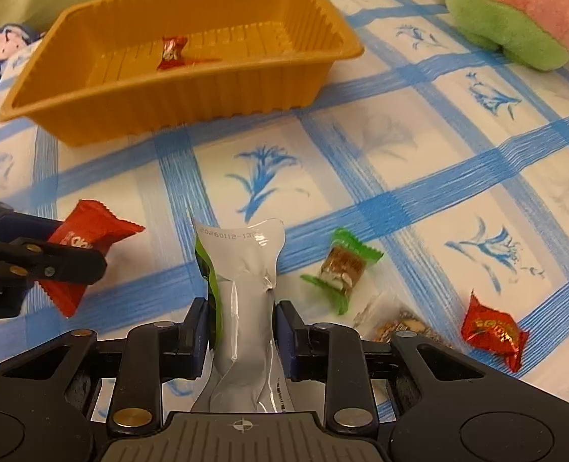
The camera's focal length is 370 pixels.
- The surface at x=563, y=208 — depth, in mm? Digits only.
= 229
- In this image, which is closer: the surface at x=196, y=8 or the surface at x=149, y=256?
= surface at x=149, y=256
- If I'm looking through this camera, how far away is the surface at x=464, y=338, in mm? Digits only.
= 174
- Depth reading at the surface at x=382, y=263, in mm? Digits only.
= 216
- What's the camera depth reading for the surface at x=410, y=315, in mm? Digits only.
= 177
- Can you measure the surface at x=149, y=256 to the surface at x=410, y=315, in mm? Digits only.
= 155
